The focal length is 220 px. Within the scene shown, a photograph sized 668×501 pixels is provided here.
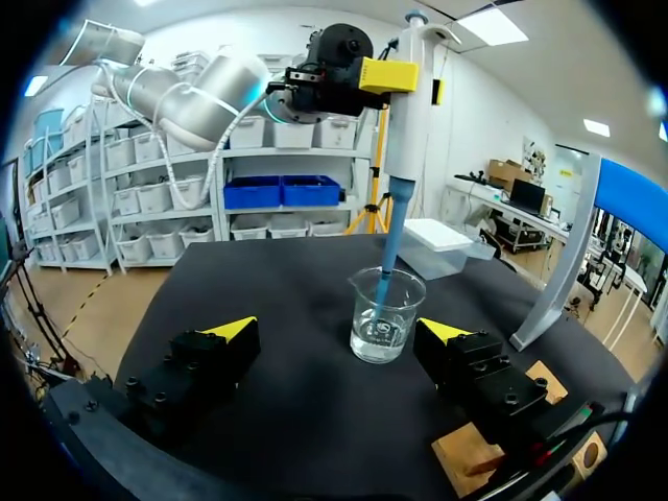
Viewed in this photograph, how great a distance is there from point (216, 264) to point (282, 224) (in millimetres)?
1459

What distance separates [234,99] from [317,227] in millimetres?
1673

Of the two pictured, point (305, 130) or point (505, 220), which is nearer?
point (305, 130)

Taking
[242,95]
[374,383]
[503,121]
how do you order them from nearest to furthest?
[374,383] < [242,95] < [503,121]

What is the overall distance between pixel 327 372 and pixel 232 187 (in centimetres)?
166.1

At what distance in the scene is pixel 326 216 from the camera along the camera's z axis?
211.1 centimetres

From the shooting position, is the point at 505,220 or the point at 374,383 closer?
the point at 374,383

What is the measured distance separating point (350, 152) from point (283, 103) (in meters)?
1.38

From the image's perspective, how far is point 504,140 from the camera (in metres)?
2.42

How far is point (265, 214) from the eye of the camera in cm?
186.4

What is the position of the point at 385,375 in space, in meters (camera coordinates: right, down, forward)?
(0.046, 0.128, 0.184)

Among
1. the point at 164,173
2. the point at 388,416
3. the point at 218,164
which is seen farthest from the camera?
the point at 164,173

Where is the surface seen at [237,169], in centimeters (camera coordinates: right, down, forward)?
(-94.2, -69.1, 182.3)

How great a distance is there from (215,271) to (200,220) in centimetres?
172.6

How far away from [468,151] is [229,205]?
2.82 m

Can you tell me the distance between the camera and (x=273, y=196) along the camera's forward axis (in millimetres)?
1481

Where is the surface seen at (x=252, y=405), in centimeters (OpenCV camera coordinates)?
(-7.4, 13.9, 14.0)

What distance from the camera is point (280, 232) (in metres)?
1.64

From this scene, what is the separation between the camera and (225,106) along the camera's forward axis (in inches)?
9.65

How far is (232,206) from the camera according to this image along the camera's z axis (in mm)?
1420

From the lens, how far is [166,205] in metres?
1.34

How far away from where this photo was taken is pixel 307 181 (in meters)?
1.94

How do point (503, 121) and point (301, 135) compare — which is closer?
point (301, 135)
